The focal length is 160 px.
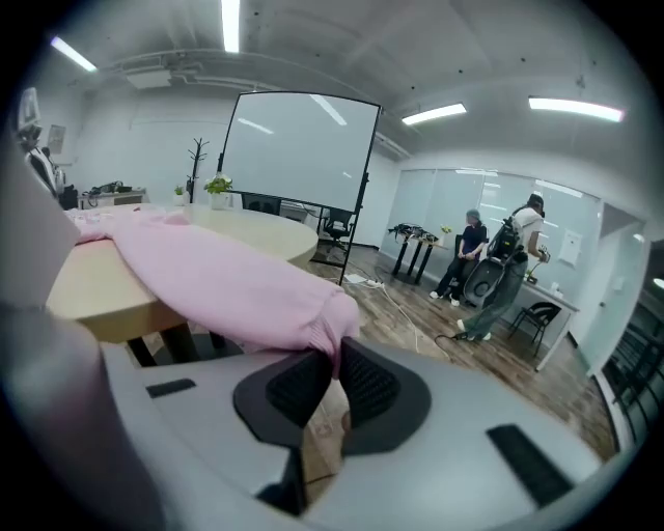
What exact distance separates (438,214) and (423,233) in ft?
3.956

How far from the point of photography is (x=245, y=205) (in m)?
1.467

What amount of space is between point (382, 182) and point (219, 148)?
3755 mm

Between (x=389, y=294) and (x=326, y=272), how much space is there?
0.876 metres

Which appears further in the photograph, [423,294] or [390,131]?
[390,131]

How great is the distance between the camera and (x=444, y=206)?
8.990ft

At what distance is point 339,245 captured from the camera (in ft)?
11.195

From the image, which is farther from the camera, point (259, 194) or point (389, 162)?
point (389, 162)

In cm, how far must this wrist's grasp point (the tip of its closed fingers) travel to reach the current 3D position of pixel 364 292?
174.1

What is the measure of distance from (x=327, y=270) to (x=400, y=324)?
121.2 centimetres

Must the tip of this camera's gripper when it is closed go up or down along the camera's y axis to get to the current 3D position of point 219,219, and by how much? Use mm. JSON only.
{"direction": "up", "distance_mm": 169}

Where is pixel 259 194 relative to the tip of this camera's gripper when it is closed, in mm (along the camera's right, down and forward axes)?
(-609, -590, 1000)

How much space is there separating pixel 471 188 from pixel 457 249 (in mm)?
1295

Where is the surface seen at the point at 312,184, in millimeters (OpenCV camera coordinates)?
(-187, -584, 1089)

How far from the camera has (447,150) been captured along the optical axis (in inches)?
100.52

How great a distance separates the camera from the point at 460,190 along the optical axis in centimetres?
243.4

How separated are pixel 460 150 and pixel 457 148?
0.100 meters

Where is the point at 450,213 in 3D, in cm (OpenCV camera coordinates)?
(222.4, -97.0, 262.3)

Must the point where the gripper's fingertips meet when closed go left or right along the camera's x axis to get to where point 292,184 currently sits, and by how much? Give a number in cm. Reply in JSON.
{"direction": "left", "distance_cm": 33.9}

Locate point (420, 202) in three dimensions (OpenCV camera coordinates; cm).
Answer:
(191.0, -137.6, 324.4)

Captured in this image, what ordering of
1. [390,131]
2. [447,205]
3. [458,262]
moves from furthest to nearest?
[390,131] → [447,205] → [458,262]

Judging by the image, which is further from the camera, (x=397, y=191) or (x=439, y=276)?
(x=397, y=191)

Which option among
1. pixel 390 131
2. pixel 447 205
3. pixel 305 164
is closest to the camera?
pixel 305 164

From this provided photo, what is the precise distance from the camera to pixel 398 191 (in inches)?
150.88

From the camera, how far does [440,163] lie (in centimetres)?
274.6

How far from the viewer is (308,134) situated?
0.959 m

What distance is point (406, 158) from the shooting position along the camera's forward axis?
11.702 feet
